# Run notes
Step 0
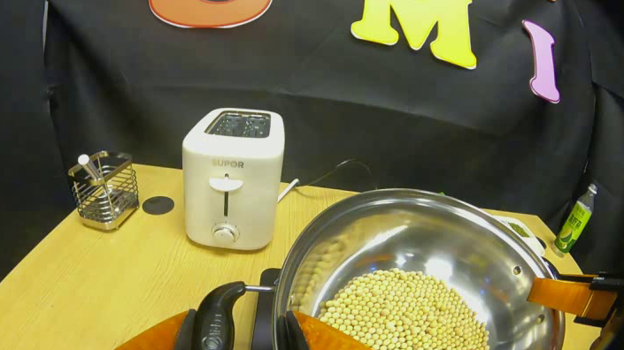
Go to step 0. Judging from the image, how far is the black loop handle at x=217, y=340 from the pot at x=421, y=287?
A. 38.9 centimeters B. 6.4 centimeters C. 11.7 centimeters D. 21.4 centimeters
D
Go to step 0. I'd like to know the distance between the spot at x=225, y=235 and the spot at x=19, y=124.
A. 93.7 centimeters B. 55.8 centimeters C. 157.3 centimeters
B
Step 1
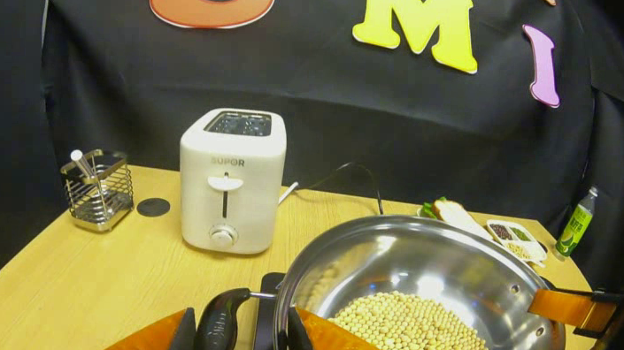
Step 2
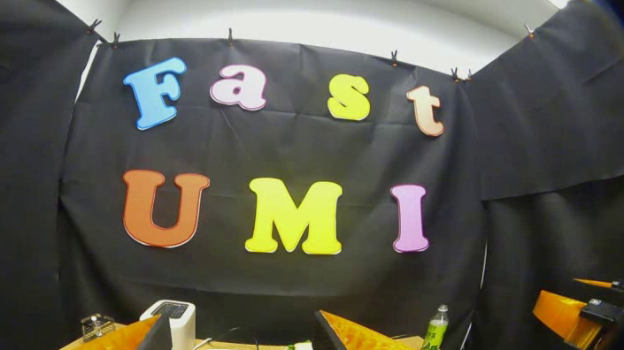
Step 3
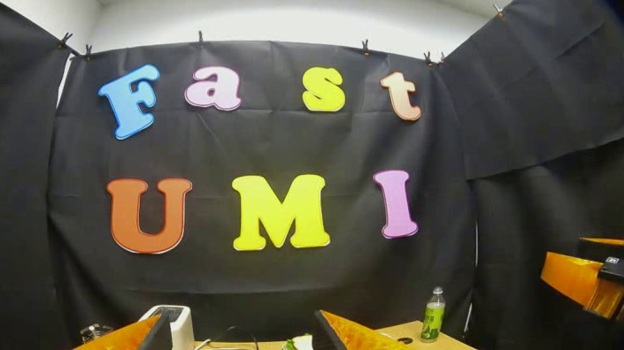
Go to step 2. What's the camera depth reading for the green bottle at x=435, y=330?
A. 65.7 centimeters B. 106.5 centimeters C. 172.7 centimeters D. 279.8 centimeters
A
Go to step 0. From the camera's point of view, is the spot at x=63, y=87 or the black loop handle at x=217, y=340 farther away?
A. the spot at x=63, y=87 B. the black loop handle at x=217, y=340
A
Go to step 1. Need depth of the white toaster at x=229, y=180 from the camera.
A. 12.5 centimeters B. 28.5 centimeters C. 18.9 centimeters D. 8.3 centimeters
B
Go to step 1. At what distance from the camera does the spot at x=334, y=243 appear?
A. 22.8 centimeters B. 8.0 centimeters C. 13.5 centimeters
A
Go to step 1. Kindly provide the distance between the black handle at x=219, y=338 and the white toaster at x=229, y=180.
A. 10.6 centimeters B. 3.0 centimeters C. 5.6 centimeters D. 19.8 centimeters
D
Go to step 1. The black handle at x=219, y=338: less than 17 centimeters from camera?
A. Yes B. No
A
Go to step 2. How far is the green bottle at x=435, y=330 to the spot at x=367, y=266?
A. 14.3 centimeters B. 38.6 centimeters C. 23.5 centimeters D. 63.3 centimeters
B
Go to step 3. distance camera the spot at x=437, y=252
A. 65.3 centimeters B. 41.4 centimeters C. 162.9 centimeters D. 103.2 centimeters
D
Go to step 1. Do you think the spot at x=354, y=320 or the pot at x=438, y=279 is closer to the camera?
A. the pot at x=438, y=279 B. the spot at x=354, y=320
B
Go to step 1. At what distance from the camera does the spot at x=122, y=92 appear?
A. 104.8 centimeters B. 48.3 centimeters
B
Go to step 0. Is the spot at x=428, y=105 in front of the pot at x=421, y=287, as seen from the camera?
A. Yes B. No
B
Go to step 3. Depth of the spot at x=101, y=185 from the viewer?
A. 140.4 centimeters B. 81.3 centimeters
B
